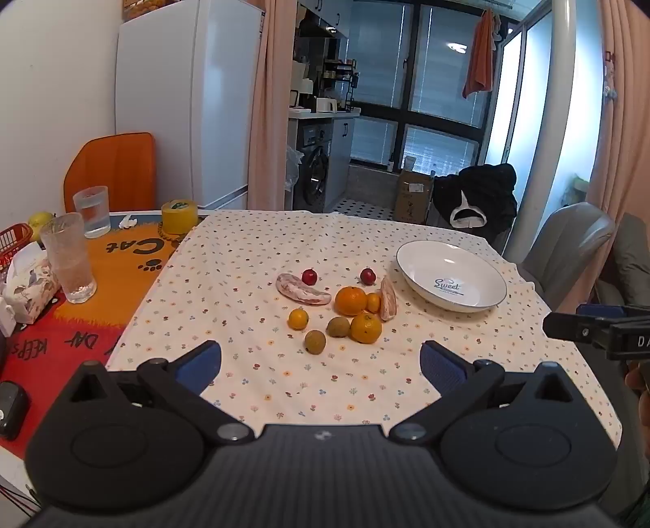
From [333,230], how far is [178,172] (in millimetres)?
751

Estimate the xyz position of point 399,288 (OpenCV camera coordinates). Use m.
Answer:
(0.127, 0.027, 0.490)

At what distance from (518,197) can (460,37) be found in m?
1.958

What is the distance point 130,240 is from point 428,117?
283.2 centimetres

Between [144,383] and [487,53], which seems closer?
[144,383]

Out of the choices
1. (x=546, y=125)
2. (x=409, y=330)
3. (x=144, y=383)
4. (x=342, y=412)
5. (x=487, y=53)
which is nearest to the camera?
(x=144, y=383)

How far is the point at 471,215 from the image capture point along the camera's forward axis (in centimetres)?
130.2

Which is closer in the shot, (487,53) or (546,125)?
(546,125)

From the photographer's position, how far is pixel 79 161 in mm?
899

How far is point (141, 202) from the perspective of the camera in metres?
0.962

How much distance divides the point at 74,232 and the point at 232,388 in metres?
0.327

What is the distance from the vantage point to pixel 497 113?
2029 millimetres

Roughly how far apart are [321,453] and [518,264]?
5.336 feet

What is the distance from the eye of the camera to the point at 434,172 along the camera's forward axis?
110.61 inches

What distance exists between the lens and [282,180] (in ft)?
4.885

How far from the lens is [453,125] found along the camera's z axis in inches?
97.14

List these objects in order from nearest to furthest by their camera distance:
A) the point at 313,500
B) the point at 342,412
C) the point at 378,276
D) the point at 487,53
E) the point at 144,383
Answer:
the point at 313,500
the point at 144,383
the point at 342,412
the point at 378,276
the point at 487,53

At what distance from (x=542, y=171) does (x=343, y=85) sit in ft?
7.136

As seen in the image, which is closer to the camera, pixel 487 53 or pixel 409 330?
pixel 409 330

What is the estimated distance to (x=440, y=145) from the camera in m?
2.646

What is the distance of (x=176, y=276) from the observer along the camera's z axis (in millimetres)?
443

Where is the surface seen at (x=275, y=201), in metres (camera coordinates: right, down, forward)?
(-0.239, -0.358, 1.499)

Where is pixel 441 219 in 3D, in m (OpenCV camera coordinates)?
(0.587, -0.257, 1.397)
